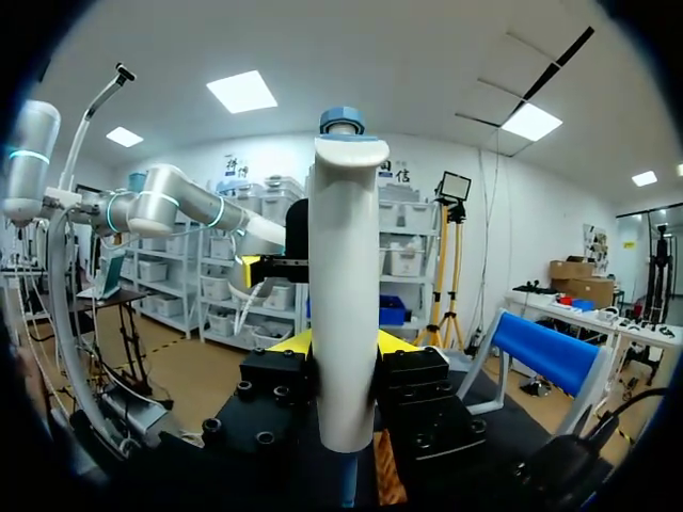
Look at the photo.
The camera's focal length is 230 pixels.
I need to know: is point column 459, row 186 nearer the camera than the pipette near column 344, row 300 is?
no
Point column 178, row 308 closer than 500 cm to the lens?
yes
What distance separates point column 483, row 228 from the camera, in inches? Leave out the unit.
93.4
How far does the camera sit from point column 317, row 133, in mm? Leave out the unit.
2549
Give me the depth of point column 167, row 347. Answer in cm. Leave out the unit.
162.5
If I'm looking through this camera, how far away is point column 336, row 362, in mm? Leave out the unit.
71
